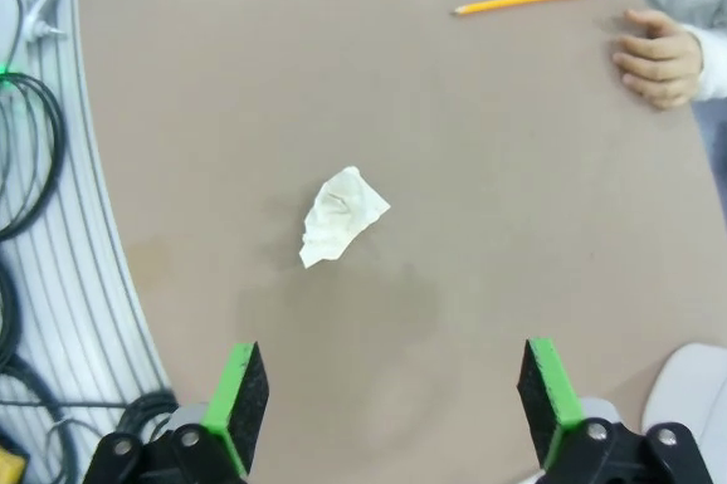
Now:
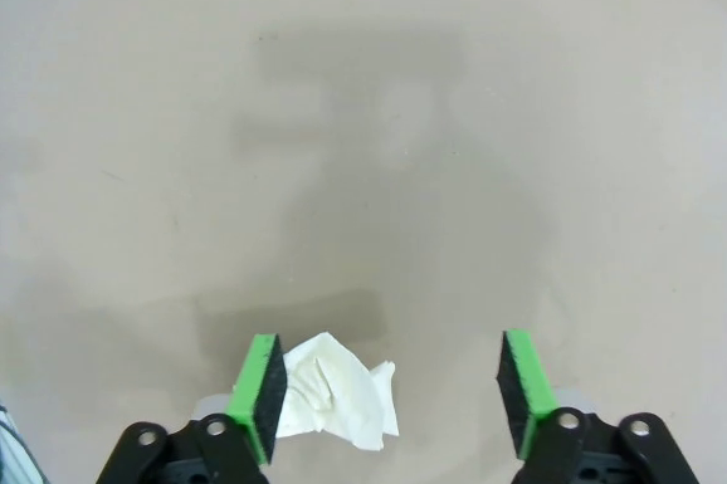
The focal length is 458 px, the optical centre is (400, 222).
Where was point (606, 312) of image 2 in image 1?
[514, 186]
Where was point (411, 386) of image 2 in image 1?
[416, 237]
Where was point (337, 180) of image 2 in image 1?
[362, 132]
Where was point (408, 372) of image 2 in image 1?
[412, 228]
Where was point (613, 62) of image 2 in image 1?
[481, 62]
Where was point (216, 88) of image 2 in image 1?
[300, 98]
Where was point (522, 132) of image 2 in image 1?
[443, 101]
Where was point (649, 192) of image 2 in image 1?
[518, 121]
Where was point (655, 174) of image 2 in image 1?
[519, 111]
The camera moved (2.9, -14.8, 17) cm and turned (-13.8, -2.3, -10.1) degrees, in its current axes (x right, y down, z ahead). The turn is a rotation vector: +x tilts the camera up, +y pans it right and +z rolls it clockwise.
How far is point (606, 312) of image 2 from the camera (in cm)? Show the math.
Same point in image 1: (514, 186)
Lens distortion: too large to triangulate
Depth by eye ≈ 20.3 cm
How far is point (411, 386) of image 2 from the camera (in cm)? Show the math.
Same point in image 1: (416, 237)
Lens distortion: too large to triangulate
Depth by eye ≈ 19.7 cm
